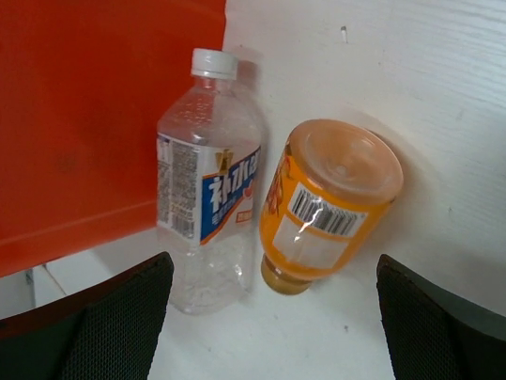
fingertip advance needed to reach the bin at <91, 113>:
0.12 metres
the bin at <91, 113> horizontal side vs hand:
left
